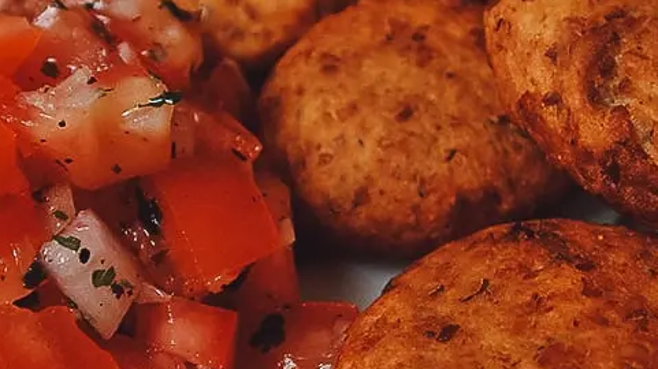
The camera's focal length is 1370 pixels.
Let me know the depth of the chopped onion piece located at (95, 271). (in cm) Digits only.
21.6
Give me the range from the camera to the spot at pixel (390, 49). (in cm) Digits only.
25.0
I'd like the distance from the camera to the spot at pixel (178, 366). (in cm) Digits only.
21.8
What's the camera's distance to the spot at pixel (454, 160)? (in cm) Digits only.
24.2
Please tell me the depth of the spot at pixel (553, 105) as seen from the camera. (in cm) Digits only.
22.9
